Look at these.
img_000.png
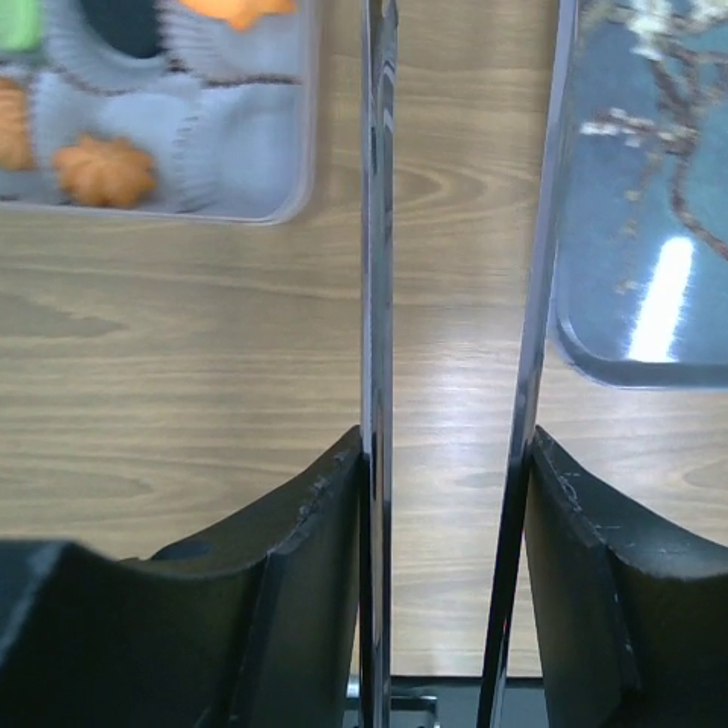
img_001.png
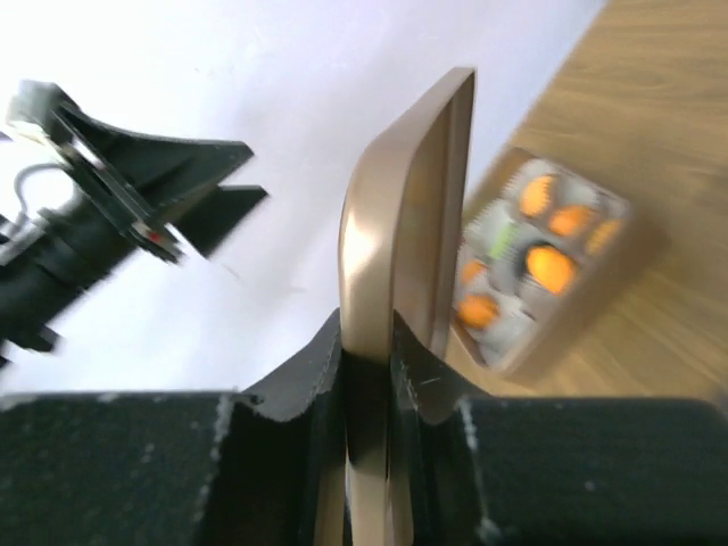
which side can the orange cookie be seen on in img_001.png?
right
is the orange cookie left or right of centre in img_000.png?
left
